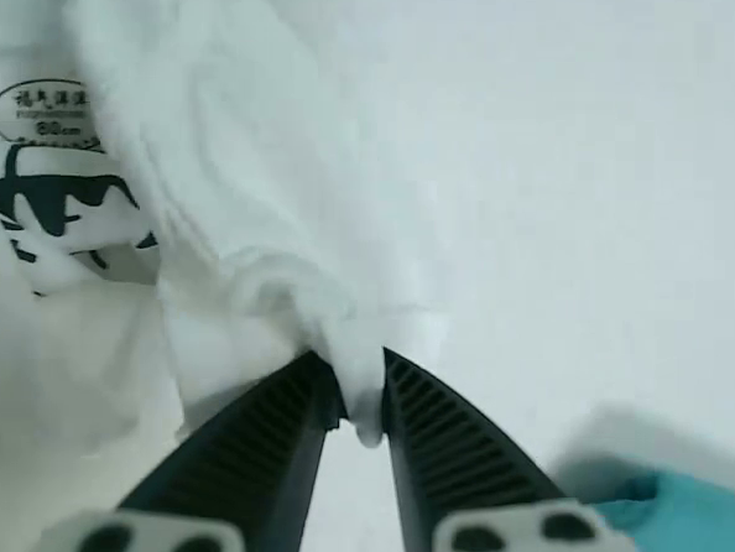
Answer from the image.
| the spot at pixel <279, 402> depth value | 11 cm |
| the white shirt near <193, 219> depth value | 14 cm |
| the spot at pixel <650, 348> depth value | 20 cm |
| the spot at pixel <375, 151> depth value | 17 cm |
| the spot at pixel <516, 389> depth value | 20 cm |
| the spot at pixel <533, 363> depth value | 19 cm |
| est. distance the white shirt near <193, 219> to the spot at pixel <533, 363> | 12 cm |
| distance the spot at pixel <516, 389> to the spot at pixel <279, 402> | 11 cm |
